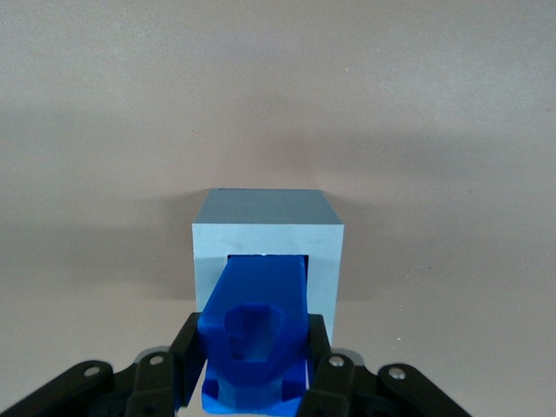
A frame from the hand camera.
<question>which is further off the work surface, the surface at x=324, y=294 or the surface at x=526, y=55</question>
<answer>It's the surface at x=324, y=294.</answer>
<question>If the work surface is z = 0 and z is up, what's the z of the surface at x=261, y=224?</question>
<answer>Its height is 3.1 inches.</answer>
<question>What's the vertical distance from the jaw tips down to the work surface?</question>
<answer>The drop is 5.3 inches.</answer>
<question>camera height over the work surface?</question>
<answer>It's 10.4 inches up.</answer>
